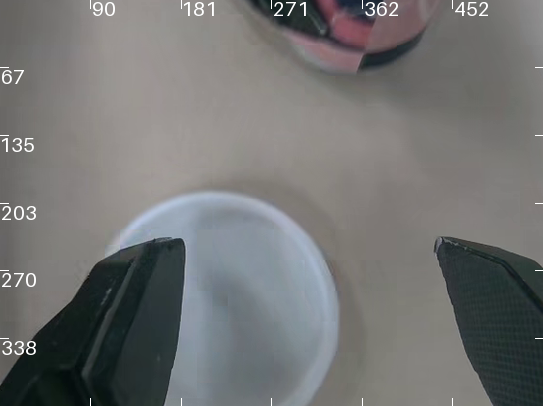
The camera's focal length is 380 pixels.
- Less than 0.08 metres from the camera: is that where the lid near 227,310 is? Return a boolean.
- False
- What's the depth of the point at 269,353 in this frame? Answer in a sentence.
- That's 0.109 metres.
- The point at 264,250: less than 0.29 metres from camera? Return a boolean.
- True
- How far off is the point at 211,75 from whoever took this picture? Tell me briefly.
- 0.143 metres, roughly.
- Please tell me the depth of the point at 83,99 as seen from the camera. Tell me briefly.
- Somewhere near 0.139 metres.
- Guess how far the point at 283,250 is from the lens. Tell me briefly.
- Maybe 0.120 metres.
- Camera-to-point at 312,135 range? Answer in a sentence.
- Its depth is about 0.136 metres.
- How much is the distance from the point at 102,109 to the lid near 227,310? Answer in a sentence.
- That's roughly 0.085 metres.
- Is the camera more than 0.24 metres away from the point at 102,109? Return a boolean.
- False
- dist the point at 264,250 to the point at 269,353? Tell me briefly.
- 0.031 metres
